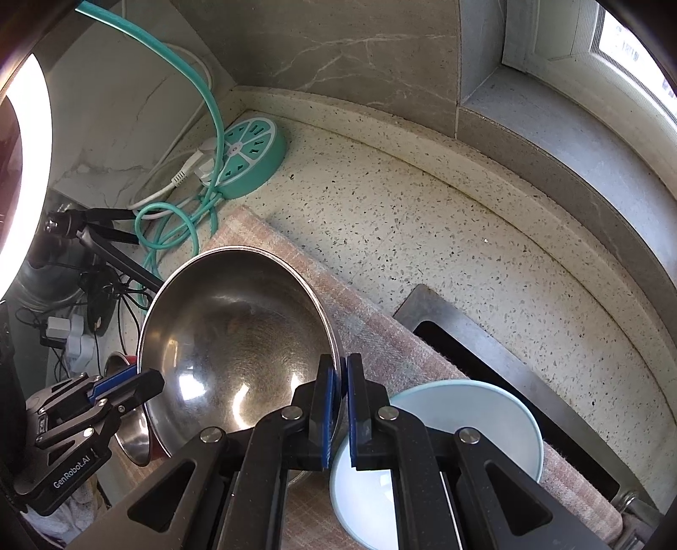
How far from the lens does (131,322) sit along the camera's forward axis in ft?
0.99

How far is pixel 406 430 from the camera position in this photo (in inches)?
2.76

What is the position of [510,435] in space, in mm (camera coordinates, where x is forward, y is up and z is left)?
(98, -72, -86)

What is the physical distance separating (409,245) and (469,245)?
5.2 cm

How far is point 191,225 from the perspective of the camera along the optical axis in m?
0.24

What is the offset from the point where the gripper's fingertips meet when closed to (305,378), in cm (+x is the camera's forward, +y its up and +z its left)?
(1.8, -1.2, 2.1)

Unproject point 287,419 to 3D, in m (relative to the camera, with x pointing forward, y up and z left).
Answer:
(0.076, -0.040, 0.017)

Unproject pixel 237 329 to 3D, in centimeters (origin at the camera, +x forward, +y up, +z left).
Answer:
(16.6, -2.3, 6.9)

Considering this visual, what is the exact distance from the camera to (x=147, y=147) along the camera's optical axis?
0.26 m

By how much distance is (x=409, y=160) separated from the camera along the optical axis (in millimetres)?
227

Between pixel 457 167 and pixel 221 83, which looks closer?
pixel 457 167

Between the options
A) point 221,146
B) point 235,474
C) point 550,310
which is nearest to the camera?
point 235,474

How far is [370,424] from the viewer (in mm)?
75

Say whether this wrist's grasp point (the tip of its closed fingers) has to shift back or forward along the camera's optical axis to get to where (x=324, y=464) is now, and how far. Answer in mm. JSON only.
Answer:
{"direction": "back", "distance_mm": 64}

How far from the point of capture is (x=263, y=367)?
0.521 ft

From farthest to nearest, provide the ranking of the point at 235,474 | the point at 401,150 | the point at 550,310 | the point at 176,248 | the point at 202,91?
the point at 176,248, the point at 401,150, the point at 550,310, the point at 202,91, the point at 235,474

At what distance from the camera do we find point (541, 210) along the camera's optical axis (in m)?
0.15

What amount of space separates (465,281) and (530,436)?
13.6 cm

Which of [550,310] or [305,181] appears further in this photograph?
[305,181]

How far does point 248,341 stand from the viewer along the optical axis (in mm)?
164

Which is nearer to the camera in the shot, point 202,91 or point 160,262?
point 202,91

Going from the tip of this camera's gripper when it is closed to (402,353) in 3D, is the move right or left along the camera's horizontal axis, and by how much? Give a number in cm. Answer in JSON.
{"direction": "right", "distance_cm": 4.1}

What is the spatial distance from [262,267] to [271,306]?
0.03m

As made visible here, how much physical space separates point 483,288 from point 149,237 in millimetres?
449

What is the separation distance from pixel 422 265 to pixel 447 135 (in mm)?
116

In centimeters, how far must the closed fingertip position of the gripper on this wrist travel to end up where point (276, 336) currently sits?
5.0

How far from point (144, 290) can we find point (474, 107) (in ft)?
1.30
